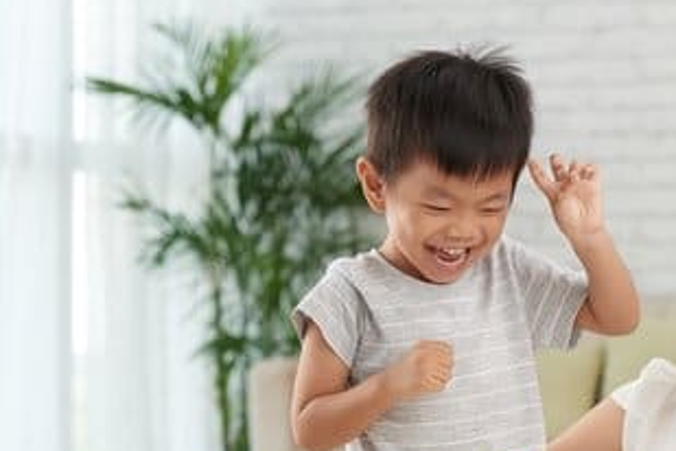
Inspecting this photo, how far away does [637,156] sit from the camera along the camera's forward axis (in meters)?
5.01

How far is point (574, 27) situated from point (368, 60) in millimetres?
609

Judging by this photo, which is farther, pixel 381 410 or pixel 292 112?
pixel 292 112

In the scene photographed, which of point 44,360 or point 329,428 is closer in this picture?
point 329,428

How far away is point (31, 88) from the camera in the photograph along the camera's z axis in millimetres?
4722

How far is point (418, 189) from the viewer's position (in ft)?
5.93

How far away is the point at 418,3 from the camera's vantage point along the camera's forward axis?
17.2 ft

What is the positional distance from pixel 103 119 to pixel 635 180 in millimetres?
1471

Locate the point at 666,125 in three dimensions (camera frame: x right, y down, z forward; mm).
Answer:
(916, -279, 4988)

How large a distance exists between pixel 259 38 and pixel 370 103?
3341 millimetres

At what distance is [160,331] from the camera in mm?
5032

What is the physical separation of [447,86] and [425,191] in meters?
0.12

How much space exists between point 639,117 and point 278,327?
1.17m

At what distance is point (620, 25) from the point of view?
5049mm

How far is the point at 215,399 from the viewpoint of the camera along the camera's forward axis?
5.12 meters

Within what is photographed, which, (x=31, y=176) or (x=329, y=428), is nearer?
(x=329, y=428)

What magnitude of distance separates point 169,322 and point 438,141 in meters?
3.40

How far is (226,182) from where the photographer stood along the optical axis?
515 centimetres

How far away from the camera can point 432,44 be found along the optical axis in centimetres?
521

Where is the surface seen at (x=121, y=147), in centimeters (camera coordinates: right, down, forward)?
(-59, -21, 495)

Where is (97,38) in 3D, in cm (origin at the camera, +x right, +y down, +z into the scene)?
(-64, -50, 490)
